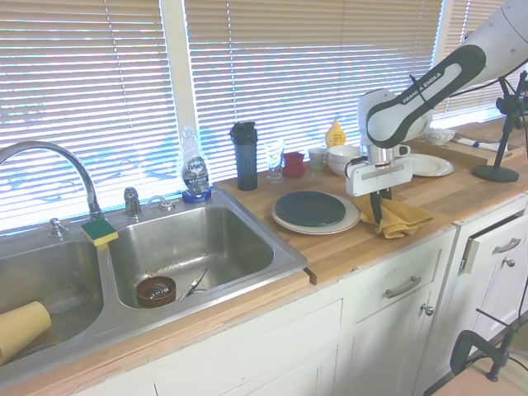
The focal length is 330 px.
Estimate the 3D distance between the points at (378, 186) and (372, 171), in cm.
4.5
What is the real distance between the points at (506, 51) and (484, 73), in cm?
4.2
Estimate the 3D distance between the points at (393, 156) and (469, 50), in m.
0.306
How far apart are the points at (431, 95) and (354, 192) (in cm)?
29.8
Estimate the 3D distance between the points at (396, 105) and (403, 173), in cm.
26.8
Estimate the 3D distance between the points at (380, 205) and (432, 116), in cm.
25.9
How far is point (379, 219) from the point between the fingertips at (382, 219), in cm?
1.5
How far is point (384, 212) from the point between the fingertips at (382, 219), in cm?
2.4
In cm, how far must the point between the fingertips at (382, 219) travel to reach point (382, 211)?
3.2
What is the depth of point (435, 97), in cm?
62.7
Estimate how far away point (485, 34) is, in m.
0.577
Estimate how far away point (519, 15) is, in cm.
53.7
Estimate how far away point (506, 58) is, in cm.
57.0
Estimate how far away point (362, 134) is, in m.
0.847
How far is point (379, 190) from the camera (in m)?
0.881
